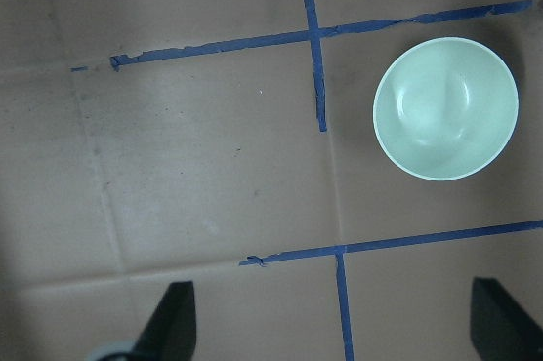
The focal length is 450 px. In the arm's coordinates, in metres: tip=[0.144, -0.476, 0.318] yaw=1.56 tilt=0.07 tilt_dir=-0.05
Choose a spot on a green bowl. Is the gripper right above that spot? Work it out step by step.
Green bowl: pixel (445, 104)
Where the gripper would land: (310, 132)
Error right in the image ~ 0.141 m
Error up in the image ~ 0.028 m
Image right, in the arm's axes = (cos(yaw), sin(yaw)) = (cos(1.56), sin(1.56)) = (0.011, 1.000)
Image up, in the arm's axes = (-sin(yaw), cos(yaw)) = (-1.000, 0.011)
Move = error right * image right + error up * image up = 0.141 * (0.011, 1.000) + 0.028 * (-1.000, 0.011) = (-0.026, 0.141) m
New position = tip + move = (0.144, -0.476) + (-0.026, 0.141) = (0.118, -0.335) m
Length of the move = sqrt((-0.026)**2 + 0.141**2) = 0.143 m
Lined up (within 0.02 m)? 0.143 >= 0.02, so no
